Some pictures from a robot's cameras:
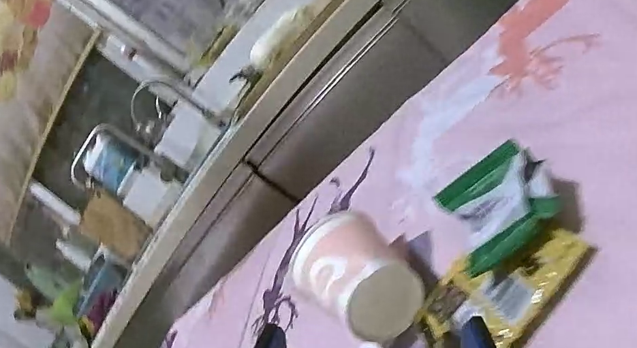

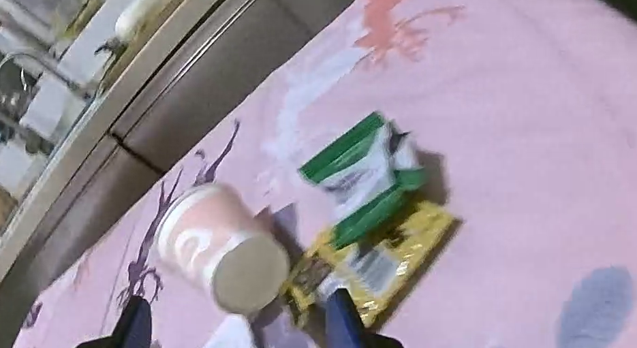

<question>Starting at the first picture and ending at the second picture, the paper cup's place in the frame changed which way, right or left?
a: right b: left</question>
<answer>b</answer>
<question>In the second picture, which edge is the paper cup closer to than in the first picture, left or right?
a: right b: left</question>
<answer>b</answer>
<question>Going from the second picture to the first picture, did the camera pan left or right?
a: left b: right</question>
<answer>a</answer>
